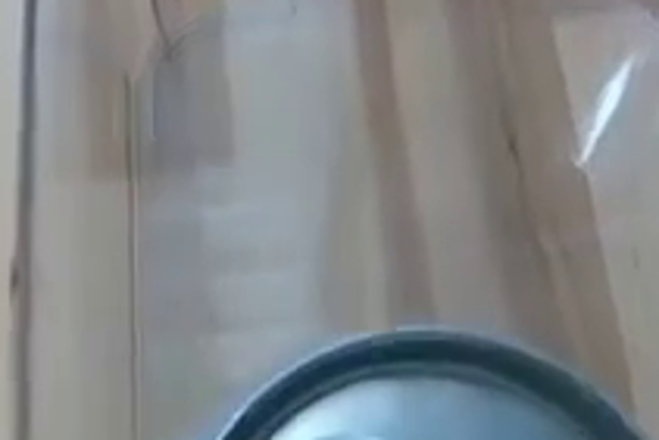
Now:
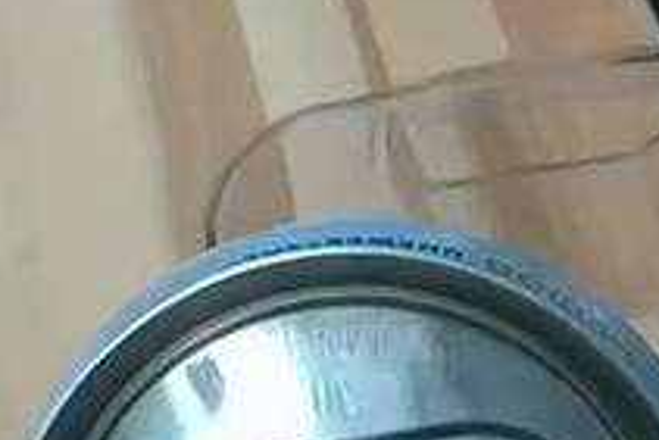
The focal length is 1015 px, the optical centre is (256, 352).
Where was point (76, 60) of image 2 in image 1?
out of view
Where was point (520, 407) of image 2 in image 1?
moved
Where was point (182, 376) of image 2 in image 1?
moved
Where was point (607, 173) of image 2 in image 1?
out of view
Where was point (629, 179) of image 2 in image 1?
out of view
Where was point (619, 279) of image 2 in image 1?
out of view
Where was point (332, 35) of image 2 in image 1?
out of view
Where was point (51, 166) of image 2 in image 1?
out of view
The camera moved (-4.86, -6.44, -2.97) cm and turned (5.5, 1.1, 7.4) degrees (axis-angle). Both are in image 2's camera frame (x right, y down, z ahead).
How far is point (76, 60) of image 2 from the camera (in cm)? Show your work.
Same point in image 1: out of view, so can't triangulate
Depth ~ 35.4 cm
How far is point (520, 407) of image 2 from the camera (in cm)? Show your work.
Same point in image 1: it moved, so can't triangulate
Depth ~ 8.8 cm
